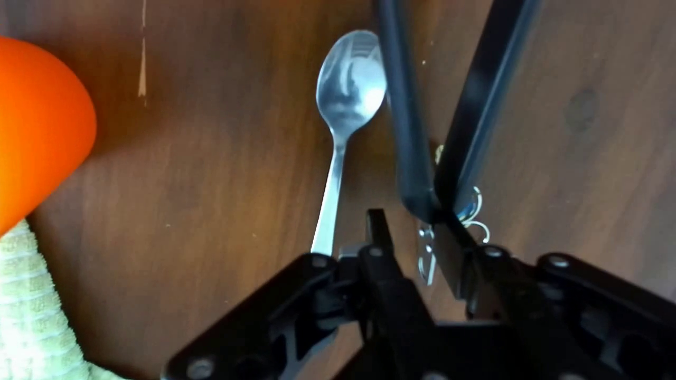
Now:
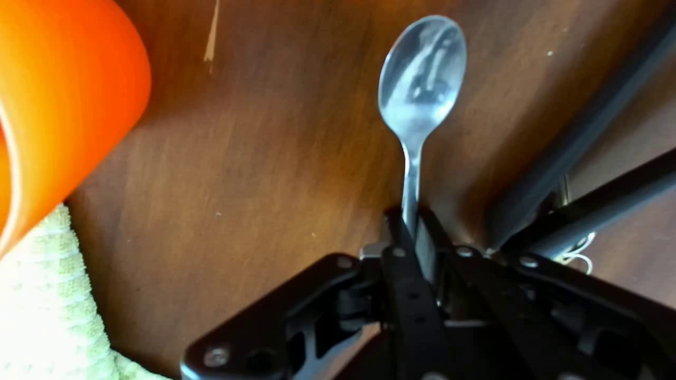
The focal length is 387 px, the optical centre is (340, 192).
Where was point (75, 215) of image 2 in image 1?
[41, 239]
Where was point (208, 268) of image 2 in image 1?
[165, 275]
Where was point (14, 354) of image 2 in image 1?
out of view
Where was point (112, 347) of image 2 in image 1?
[85, 357]
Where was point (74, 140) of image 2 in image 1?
[20, 165]
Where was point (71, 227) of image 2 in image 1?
[38, 250]
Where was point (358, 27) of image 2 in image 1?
[262, 57]
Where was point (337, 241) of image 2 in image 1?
[275, 239]
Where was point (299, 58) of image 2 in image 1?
[218, 87]
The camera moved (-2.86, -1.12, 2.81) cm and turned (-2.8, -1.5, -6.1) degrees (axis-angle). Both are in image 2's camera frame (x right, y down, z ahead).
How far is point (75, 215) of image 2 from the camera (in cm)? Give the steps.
Match in image 1: (41, 239)
Lens distortion: small
Corrected for the turn = (41, 239) rotated by (2.8, 1.5, 6.1) degrees = (55, 188)
Disparity in y = 188 - 215 = -27 px
Pixels from centre = 188 - 192 = -4 px
Depth = (focal length · move down - pixels from centre · move ahead) / disparity = (387 · (-1.12) - (-4) · 2.81) / (-27) = (-433.44 - (-11.24)) / (-27) = -422.2 / (-27) = 15.6 cm
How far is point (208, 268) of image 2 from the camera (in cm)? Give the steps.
Match in image 1: (165, 275)
Lens distortion: small
Corrected for the turn = (165, 275) rotated by (2.8, 1.5, 6.1) degrees = (172, 237)
Disparity in x = 172 - 208 = -36 px
Pixels from centre = 172 - 340 = -168 px
Depth = (focal length · move right - pixels from centre · move ahead) / disparity = (387 · (-2.86) - (-168) · 2.81) / (-36) = (-1106.82 - (-472.08)) / (-36) = -634.74 / (-36) = 17.6 cm
